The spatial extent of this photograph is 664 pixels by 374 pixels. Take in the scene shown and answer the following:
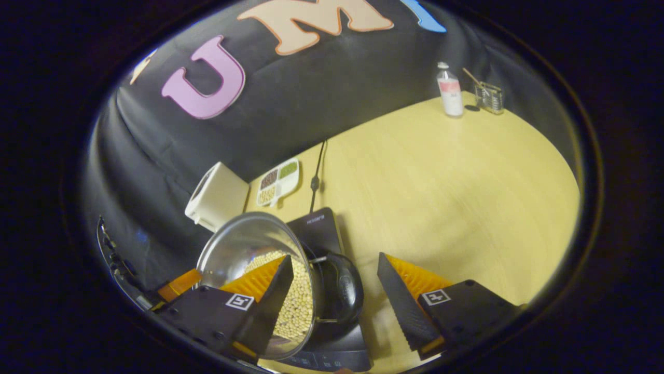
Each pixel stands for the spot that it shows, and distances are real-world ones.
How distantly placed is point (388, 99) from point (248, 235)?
56.6 centimetres

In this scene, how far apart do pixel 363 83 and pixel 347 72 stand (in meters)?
0.062

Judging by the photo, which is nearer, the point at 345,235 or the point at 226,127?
the point at 345,235

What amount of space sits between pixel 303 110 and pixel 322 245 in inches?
16.56

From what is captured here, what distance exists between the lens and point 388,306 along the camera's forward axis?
177 mm

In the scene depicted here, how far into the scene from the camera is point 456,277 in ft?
0.504

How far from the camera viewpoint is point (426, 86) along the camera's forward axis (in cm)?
38.3

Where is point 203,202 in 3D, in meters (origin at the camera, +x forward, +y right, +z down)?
(0.357, -0.355, 0.036)

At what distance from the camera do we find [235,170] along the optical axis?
550 mm

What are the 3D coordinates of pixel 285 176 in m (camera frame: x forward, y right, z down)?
(0.486, -0.141, -0.050)

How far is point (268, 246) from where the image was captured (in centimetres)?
27.3

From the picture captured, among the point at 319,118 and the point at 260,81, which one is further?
the point at 319,118

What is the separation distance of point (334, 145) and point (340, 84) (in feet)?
0.716

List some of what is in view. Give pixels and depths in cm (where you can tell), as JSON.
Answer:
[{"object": "wooden table", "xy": [467, 171], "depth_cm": 24.0}, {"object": "cooktop", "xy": [321, 228], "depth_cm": 25.8}, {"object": "small bottle", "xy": [450, 96], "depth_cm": 28.0}, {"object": "wire rack", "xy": [490, 97]}]

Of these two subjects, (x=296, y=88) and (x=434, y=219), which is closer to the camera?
(x=434, y=219)

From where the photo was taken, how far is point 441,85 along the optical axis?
276 mm

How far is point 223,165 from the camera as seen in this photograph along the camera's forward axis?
0.485 meters

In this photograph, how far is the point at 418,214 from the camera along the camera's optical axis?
0.828ft
